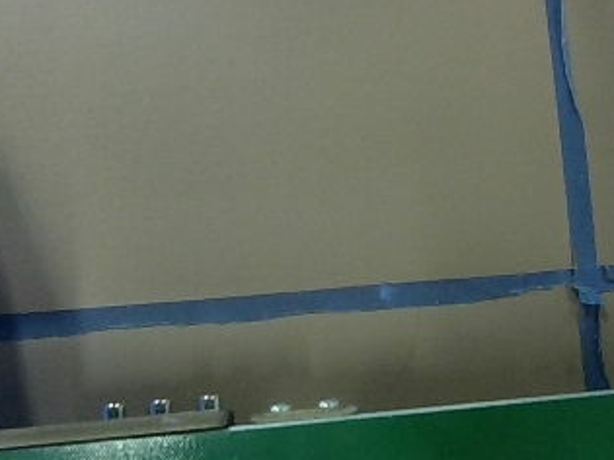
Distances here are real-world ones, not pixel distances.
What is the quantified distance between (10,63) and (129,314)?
113mm

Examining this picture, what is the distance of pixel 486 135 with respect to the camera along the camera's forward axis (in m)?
0.36

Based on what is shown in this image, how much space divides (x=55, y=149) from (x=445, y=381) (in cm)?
17.6

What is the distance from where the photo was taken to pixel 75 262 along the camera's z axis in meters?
0.35

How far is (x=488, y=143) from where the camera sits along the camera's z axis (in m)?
0.36

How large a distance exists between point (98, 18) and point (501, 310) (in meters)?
0.20

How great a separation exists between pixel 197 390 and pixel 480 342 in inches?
4.28

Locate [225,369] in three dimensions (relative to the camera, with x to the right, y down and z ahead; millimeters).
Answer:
(-31, 53, 342)

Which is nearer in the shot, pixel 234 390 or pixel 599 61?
pixel 234 390

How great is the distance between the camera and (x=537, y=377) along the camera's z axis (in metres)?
0.34

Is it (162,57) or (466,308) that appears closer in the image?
(466,308)

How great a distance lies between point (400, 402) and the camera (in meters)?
0.34

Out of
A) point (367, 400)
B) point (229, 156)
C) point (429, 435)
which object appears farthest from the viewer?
point (229, 156)

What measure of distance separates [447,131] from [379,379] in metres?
0.10

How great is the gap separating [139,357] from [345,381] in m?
0.08

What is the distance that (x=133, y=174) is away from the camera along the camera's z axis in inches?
14.16

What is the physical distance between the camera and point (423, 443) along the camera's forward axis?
0.864 ft

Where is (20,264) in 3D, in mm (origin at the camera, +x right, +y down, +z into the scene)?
(-109, 13, 352)

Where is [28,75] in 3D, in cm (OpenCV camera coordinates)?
(-11.0, -6.1, 37.0)

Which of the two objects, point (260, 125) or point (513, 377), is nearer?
point (513, 377)

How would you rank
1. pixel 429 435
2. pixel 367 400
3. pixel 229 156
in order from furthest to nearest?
pixel 229 156, pixel 367 400, pixel 429 435

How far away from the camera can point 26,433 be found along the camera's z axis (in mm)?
267

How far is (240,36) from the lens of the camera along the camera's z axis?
0.37 m
